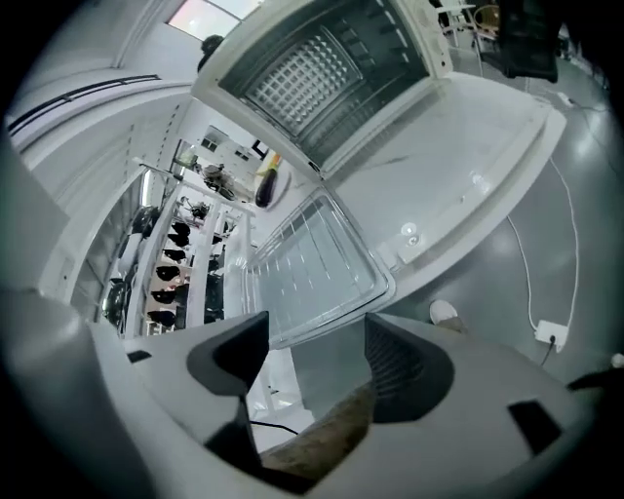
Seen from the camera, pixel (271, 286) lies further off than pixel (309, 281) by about 6.4 cm.
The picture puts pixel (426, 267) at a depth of 14.2 cm.
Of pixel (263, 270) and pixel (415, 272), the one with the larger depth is pixel (263, 270).
